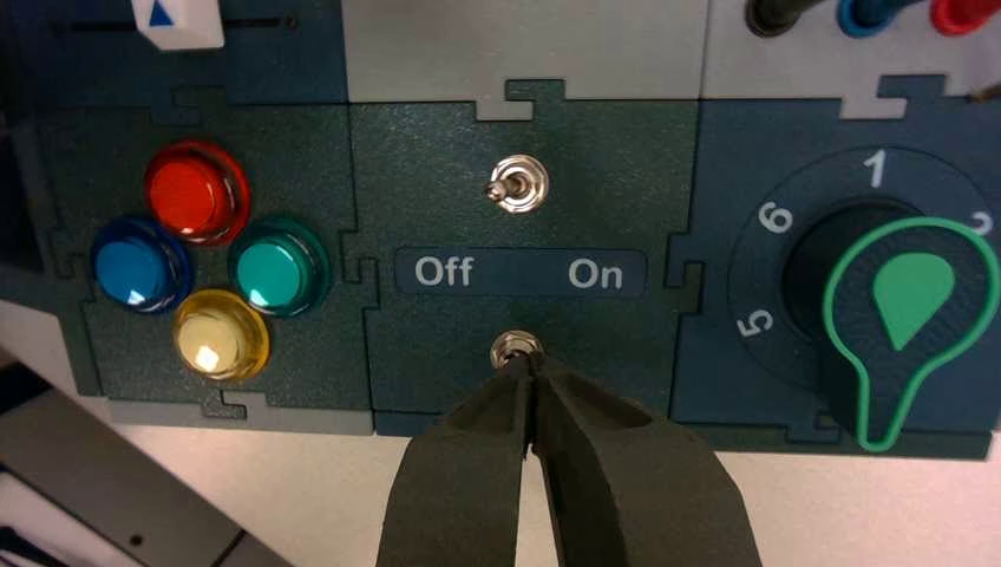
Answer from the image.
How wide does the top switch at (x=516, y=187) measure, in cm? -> about 1.7 cm
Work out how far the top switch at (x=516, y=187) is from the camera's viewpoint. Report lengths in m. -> about 0.145 m
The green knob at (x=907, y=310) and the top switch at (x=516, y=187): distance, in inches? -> about 4.1 in
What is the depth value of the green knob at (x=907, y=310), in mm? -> about 125 mm
